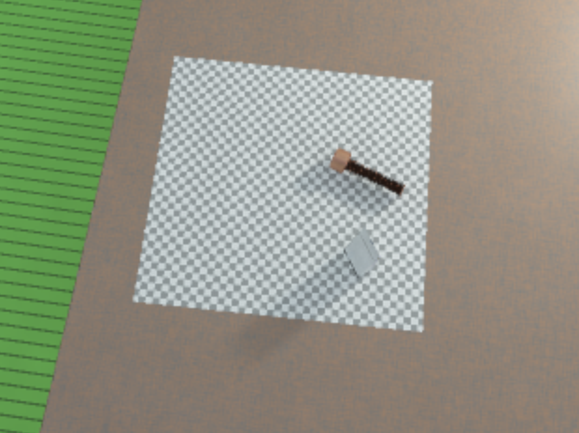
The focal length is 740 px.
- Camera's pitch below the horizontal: 74 degrees
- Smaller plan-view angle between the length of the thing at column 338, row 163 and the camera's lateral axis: 27 degrees
